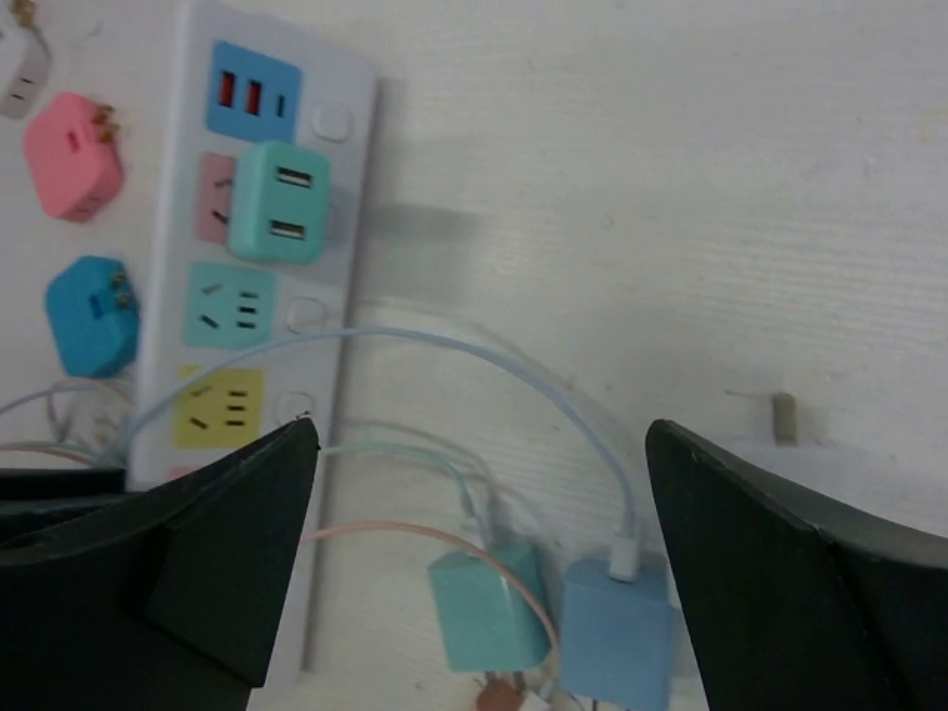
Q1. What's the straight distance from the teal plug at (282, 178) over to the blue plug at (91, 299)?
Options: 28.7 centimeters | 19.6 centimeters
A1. 19.6 centimeters

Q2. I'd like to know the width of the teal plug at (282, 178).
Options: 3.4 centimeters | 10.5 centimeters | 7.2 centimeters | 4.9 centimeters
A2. 3.4 centimeters

